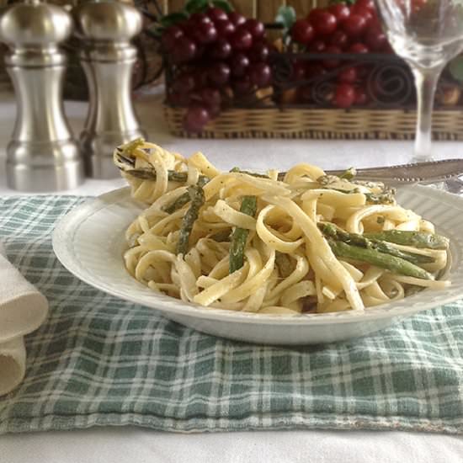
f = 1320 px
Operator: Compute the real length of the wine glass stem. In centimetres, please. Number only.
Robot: 7.6
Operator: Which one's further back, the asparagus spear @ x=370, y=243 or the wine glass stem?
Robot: wine glass stem
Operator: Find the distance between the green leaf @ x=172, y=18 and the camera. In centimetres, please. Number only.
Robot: 124.0
